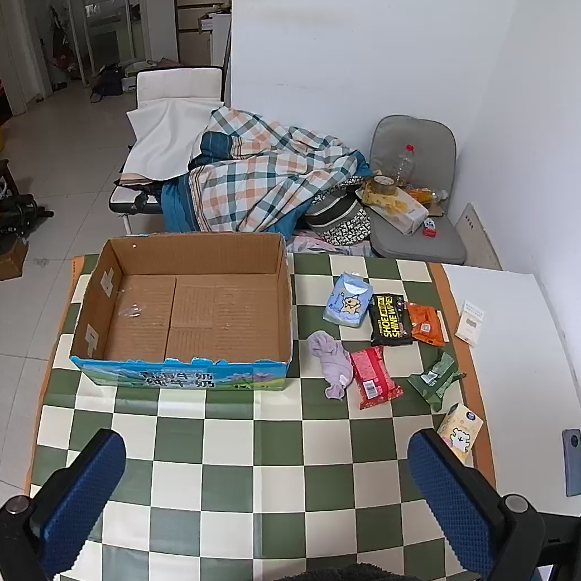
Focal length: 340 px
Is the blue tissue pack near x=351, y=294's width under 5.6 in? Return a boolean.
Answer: True
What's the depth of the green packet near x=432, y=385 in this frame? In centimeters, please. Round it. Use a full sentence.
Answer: Looking through the camera, the green packet near x=432, y=385 is about 55 cm away.
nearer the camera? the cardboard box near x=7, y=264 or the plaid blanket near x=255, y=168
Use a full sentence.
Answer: The cardboard box near x=7, y=264 and the plaid blanket near x=255, y=168 differ in depth, and the closer of them is the plaid blanket.
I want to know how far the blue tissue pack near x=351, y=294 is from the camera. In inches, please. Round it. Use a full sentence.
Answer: Looking through the camera, the blue tissue pack near x=351, y=294 is about 25 in away.
